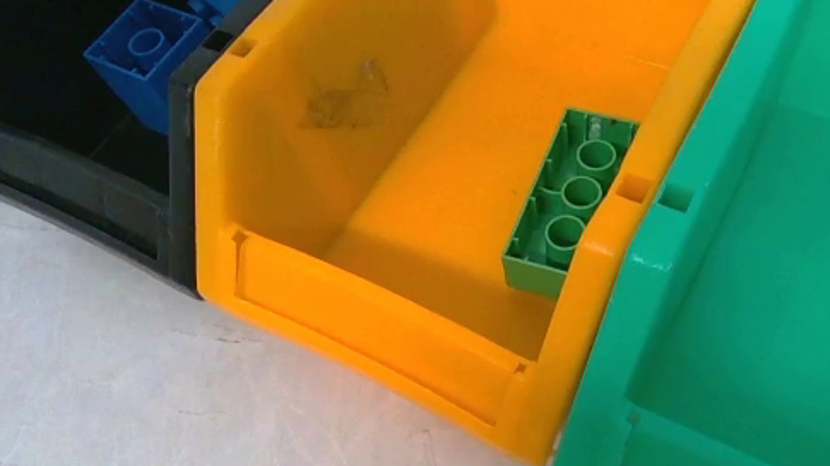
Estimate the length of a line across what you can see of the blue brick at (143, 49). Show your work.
Real size ≈ 3.9 cm
Edges: (122, 100), (162, 5)
Apparent size = √((162 − 122)² + (100 − 5)²) = 103 px
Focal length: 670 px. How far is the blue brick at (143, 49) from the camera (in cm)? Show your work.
Distance = focal length × real size ÷ apparent size = 670 × 3.9 ÷ 103 = 25.4 cm
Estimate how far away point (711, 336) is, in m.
0.214
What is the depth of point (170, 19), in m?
0.251
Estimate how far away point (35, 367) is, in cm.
23.9
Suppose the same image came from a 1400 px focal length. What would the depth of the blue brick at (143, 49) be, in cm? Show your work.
Distance = focal length × real size ÷ apparent size = 1400 × 3.9 ÷ 103 = 53.0 cm
